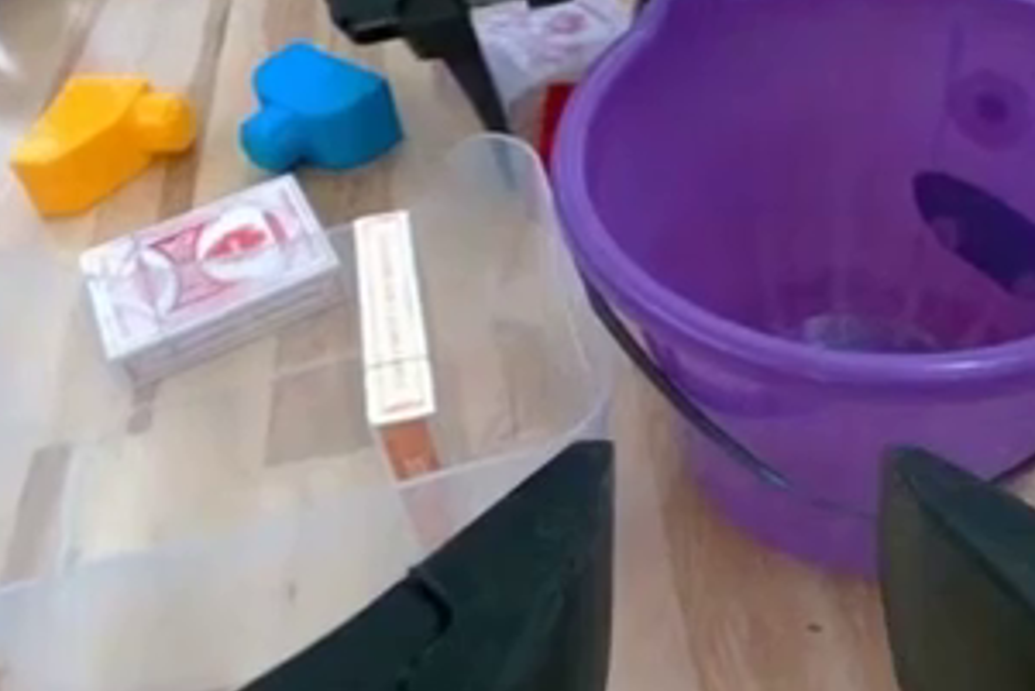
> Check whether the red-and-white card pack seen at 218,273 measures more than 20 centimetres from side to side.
no
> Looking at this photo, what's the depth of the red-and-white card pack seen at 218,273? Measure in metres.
0.437 metres
